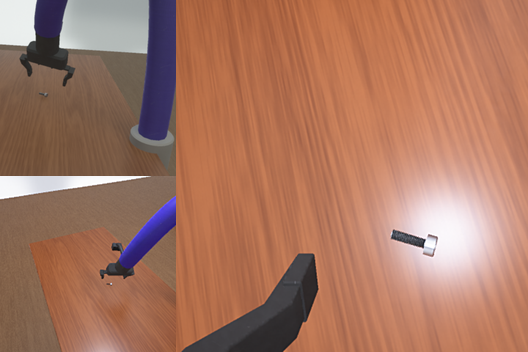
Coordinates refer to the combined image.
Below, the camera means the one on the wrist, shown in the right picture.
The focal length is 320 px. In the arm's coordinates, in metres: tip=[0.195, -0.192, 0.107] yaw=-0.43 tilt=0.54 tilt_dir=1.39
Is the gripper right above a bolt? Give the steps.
Bolt: at (417, 241)
Where the gripper would land: (438, 260)
Error right in the image: about -0.010 m
Error up in the image: about 0.011 m
Image right, in the arm's axes = (cos(yaw), sin(yaw)) = (cos(-0.43), sin(-0.43)) = (0.909, -0.417)
Image up, in the arm's axes = (-sin(yaw), cos(yaw)) = (0.417, 0.909)
Move = error right * image right + error up * image up = -0.010 * (0.909, -0.417) + 0.011 * (0.417, 0.909) = (-0.005, 0.014) m
New position = tip + move = (0.195, -0.192) + (-0.005, 0.014) = (0.190, -0.178) m
Length of the move = sqrt((-0.005)^2 + 0.014^2) = 0.015 m
Lined up (within 0.02 m)? 0.015 < 0.02, so yes
